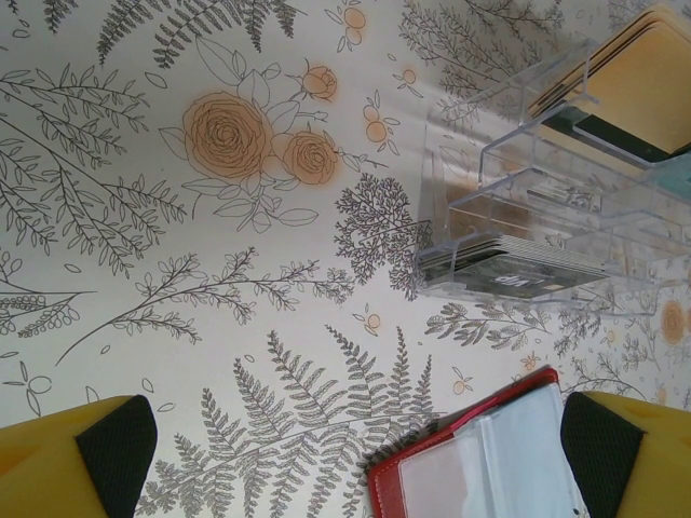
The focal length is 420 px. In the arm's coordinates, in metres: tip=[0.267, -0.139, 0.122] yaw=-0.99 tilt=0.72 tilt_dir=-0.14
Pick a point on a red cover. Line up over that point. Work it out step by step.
Red cover: at (384, 480)
Going straight down, the gripper lands at: (234, 351)
Offset right in the picture ~ 0.076 m
Offset up in the picture ~ -0.072 m
Picture right, in the arm's axes = (cos(yaw), sin(yaw)) = (cos(-0.99), sin(-0.99)) = (0.549, -0.836)
Picture up, in the arm's axes = (-sin(yaw), cos(yaw)) = (0.836, 0.549)
Move = offset right * picture right + offset up * picture up = 0.076 * (0.549, -0.836) + (-0.072) * (0.836, 0.549) = (-0.018, -0.103) m
New position = tip + move = (0.267, -0.139) + (-0.018, -0.103) = (0.249, -0.242) m
Distance to move = sqrt((-0.018)**2 + (-0.103)**2) = 0.105 m
Already lined up (within 0.02 m)? 0.105 >= 0.02, so no
